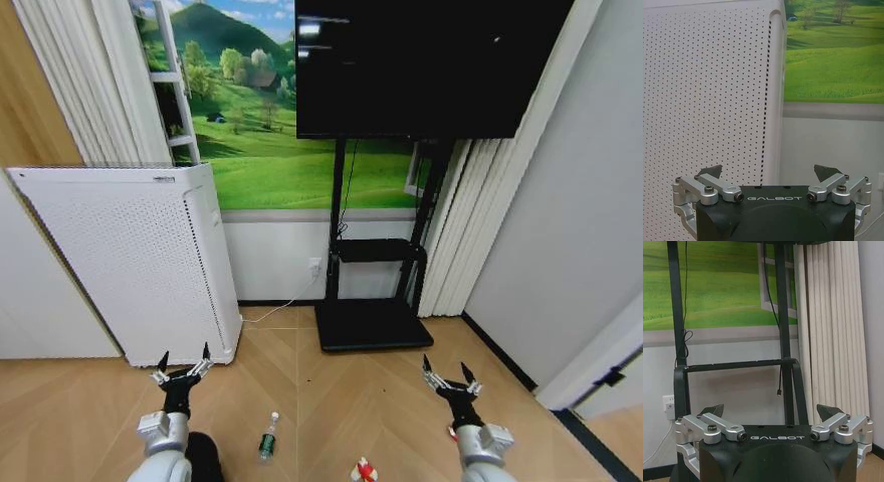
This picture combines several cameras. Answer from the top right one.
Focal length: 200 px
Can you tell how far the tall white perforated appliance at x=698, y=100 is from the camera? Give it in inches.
23.6 in
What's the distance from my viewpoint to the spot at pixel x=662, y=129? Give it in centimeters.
62.1 cm
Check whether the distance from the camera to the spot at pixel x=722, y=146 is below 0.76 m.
yes
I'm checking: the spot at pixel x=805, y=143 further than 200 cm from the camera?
no
